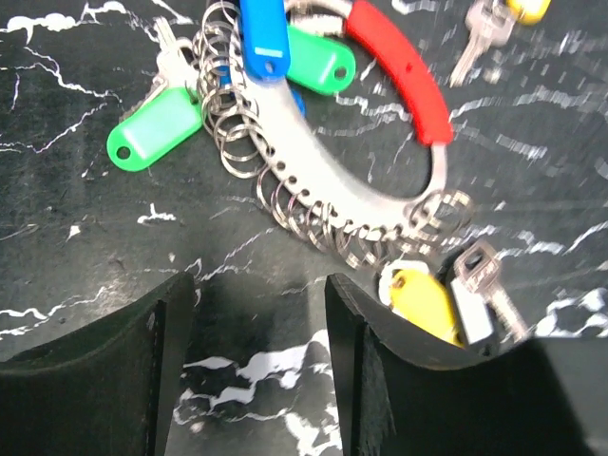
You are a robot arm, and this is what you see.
**Given the location of the blue key at [259, 56], what camera-frame translation (left/right, up/down, forward/back) would bring the green key at [167, 119] to it?**
40 millimetres right, then 28 millimetres up, then 1 millimetre forward

**Is a gripper opening of 10 millimetres too small to fit around the green key at [167, 119]?**
yes

